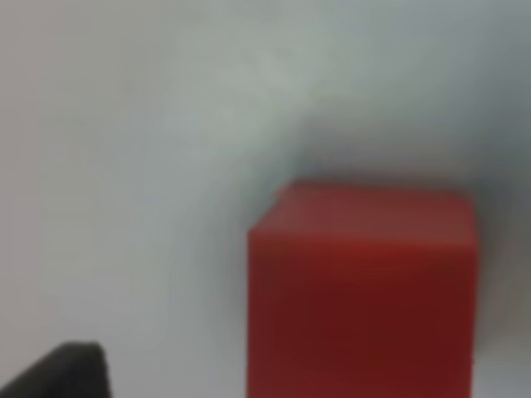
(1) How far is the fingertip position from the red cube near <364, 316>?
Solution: 0.016 metres
